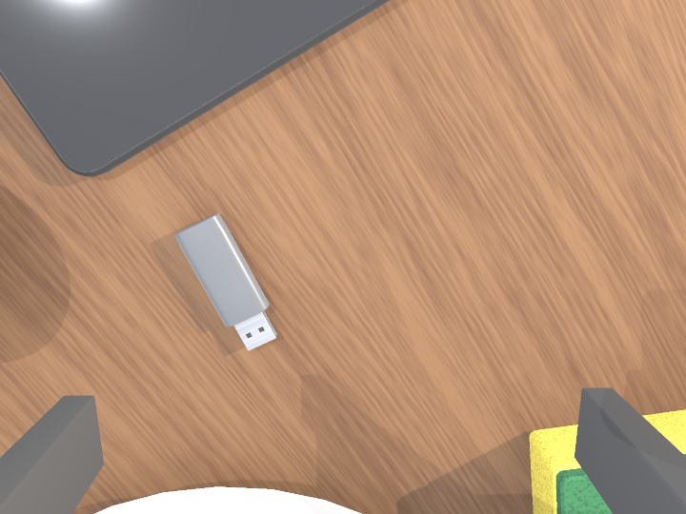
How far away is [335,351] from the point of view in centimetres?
22.4

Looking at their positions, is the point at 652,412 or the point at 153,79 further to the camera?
the point at 652,412

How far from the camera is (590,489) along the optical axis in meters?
0.204

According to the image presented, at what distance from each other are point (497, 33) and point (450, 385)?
0.134 metres

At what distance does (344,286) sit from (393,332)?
0.027m

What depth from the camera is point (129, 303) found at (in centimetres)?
21.5

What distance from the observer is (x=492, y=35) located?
7.75 inches

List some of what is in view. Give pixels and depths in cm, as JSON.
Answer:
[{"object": "USB stick", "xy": [228, 280], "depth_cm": 20.7}]

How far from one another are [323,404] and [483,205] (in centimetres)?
10.1

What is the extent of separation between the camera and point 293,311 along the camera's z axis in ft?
0.718

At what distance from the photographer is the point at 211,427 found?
0.230 metres

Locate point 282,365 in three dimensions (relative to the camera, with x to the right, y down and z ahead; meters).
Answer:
(-0.024, 0.043, 0.224)

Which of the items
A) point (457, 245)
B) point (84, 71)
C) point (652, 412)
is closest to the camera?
point (84, 71)

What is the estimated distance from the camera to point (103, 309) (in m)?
0.216

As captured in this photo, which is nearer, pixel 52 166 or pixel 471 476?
pixel 52 166

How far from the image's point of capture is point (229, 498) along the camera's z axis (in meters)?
0.221

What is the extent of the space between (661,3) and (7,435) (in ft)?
0.965

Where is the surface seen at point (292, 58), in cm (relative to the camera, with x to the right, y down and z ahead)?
(-1.7, -6.7, 19.2)
